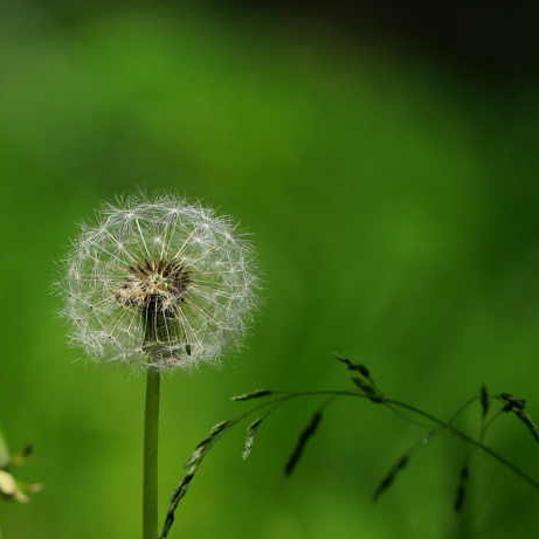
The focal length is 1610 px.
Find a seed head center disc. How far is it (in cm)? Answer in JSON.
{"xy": [154, 285], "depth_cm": 32.5}
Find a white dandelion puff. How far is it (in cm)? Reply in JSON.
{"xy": [159, 284], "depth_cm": 32.5}
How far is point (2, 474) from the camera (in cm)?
34.3
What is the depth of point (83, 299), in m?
0.337
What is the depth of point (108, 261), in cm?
34.5
